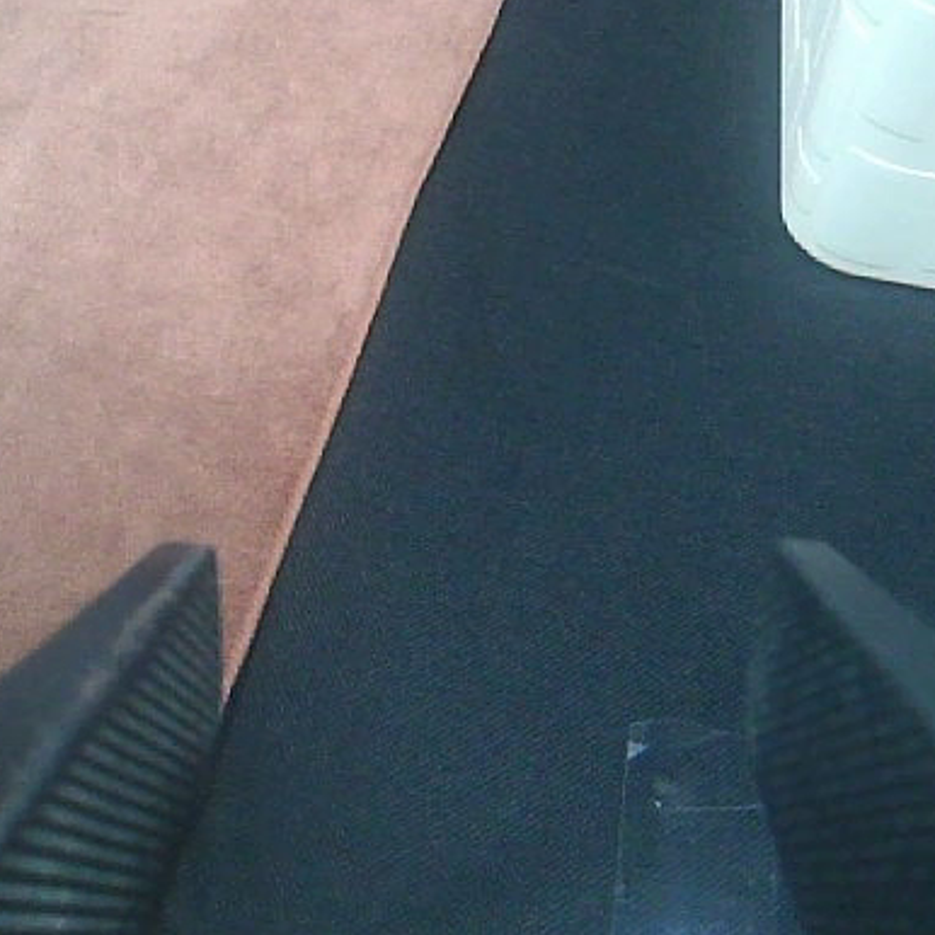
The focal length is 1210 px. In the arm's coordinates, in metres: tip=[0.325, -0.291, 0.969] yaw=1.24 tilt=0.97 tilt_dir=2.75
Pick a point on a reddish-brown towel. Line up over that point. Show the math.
Reddish-brown towel: pixel (81, 117)
Where the gripper would land: below the image
Gap right in the image ≈ -0.138 m
Gap up in the image ≈ 0.318 m
Image right, in the arm's axes = (cos(yaw), sin(yaw)) = (cos(1.24), sin(1.24)) = (0.325, 0.946)
Image up, in the arm's axes = (-sin(yaw), cos(yaw)) = (-0.946, 0.325)
Move = gap right × image right + gap up × image up = -0.138 × (0.325, 0.946) + 0.318 × (-0.946, 0.325) = (-0.346, -0.027) m
New position = tip + move = (0.325, -0.291) + (-0.346, -0.027) = (-0.021, -0.318) m
Length of the move = √((-0.346)² + (-0.027)²) = 0.347 m
Lined up before moving (within 0.02 m)? 0.347 ≥ 0.02, so no
